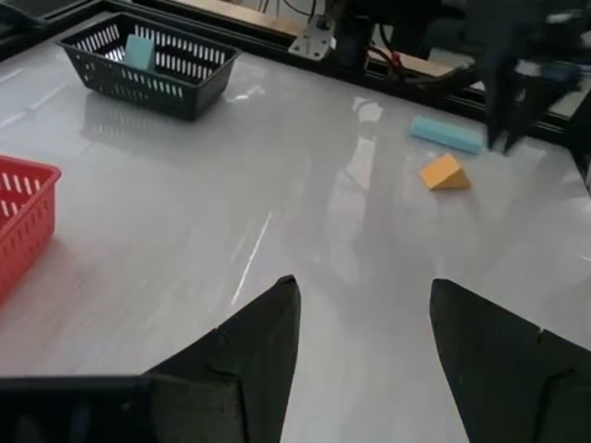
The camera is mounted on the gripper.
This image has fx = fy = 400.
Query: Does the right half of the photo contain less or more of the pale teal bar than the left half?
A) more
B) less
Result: A)
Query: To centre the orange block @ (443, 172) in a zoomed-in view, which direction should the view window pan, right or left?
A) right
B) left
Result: A)
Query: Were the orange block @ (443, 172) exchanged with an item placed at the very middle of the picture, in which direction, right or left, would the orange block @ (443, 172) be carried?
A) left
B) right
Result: A)
